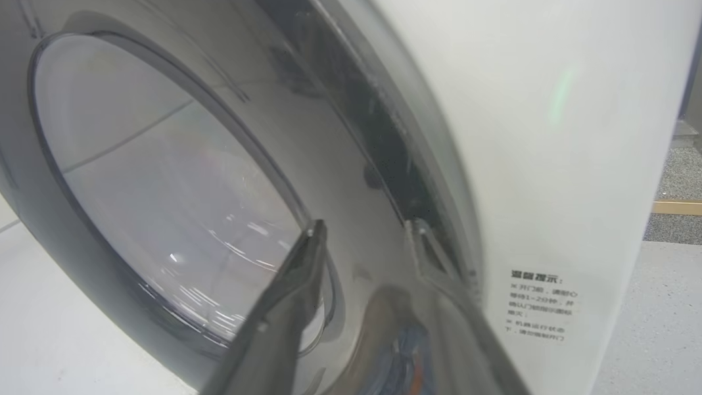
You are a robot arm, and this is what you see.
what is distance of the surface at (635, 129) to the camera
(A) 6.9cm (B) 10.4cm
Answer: B
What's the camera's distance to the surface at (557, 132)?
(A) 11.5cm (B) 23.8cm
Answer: A
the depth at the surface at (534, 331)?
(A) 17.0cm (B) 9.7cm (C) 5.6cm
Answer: A
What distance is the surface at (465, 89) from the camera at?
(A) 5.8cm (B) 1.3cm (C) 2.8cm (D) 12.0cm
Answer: D
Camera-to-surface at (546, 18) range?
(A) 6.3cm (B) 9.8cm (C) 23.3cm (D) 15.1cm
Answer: B
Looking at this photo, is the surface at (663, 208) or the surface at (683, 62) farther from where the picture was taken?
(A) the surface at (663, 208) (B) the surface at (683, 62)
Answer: A
